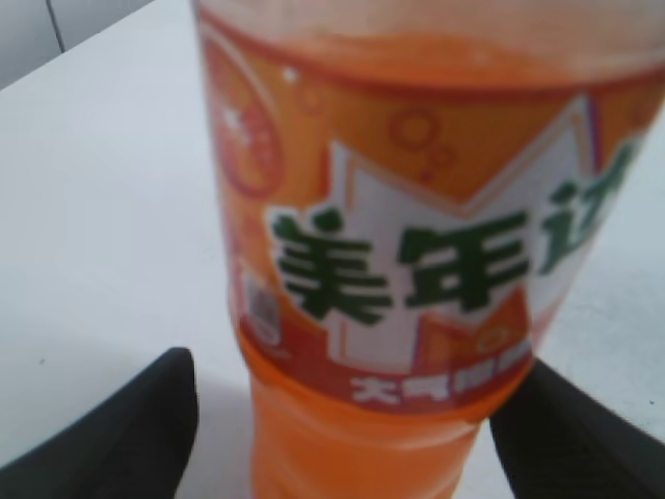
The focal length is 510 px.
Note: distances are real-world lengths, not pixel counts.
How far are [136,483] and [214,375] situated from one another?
11.1 cm

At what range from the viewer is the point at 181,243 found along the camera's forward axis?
24.7cm

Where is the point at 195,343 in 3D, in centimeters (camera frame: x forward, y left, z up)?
(20.7, 5.5, -4.5)

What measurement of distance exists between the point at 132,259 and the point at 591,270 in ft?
0.707

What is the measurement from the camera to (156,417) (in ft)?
0.314

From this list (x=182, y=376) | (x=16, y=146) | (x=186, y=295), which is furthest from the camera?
(x=16, y=146)

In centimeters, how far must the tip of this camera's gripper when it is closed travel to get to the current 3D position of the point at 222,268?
13.0

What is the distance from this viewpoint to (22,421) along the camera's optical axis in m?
0.183

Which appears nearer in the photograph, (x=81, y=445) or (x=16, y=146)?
(x=81, y=445)

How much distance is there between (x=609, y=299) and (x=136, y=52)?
1.150 ft

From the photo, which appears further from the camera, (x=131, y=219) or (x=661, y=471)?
(x=131, y=219)

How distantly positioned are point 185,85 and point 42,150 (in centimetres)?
10.2

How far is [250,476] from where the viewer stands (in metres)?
0.169

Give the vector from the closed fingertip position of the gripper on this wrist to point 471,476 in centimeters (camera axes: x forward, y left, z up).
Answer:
(5.4, -4.4, -4.7)

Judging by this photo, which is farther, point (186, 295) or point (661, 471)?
point (186, 295)

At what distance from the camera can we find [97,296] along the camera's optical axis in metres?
0.223

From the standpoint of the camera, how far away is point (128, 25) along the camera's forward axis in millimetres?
416

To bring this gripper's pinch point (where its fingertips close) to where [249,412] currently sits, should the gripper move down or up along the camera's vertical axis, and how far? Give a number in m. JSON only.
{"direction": "down", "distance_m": 0.030}

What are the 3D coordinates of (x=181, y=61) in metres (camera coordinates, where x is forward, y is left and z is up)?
(0.376, 0.111, 0.125)

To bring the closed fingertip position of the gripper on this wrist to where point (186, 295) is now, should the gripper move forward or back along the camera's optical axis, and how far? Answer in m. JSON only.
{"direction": "forward", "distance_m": 0.105}

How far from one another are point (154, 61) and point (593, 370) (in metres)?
0.340

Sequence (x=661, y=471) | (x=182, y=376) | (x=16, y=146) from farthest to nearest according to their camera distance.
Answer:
1. (x=16, y=146)
2. (x=182, y=376)
3. (x=661, y=471)

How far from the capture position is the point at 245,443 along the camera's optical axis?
18.0 cm

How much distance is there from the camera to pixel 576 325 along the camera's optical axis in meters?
0.221

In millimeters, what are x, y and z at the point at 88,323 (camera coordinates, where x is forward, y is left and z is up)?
(213, 101, -38)

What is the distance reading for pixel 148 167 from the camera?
0.941 feet

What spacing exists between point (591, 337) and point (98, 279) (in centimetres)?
21.5
